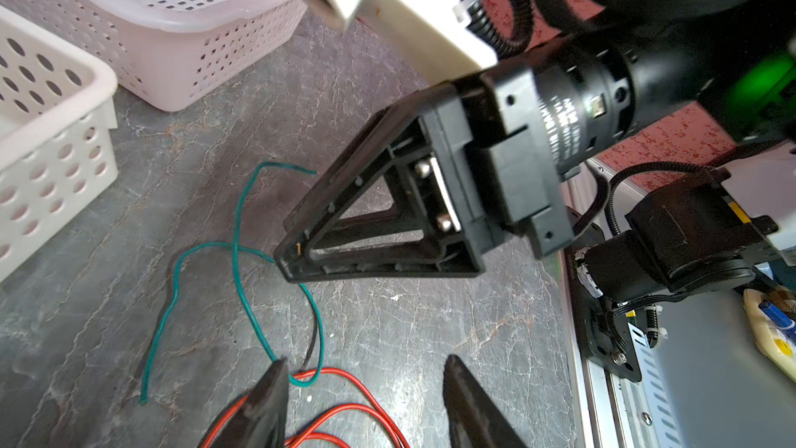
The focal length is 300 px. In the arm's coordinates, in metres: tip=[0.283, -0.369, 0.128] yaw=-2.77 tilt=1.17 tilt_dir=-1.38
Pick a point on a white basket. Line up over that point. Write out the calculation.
White basket: at (27, 91)
Where the gripper would land: (291, 410)
Offset right in the picture ≈ -0.186 m
Offset up in the picture ≈ 0.138 m
Picture right, in the arm's axes = (cos(yaw), sin(yaw)) = (cos(-2.77), sin(-2.77)) = (-0.932, -0.363)
Picture up, in the arm's axes = (-sin(yaw), cos(yaw)) = (0.363, -0.932)
Move = offset right × picture right + offset up × picture up = -0.186 × (-0.932, -0.363) + 0.138 × (0.363, -0.932) = (0.223, -0.061) m
Target = tip + move = (0.283, -0.369) + (0.223, -0.061) = (0.506, -0.430) m
Distance to move = √(0.223² + (-0.061)²) = 0.231 m
Lined up to begin with (within 0.02 m)? 0.231 ≥ 0.02, so no
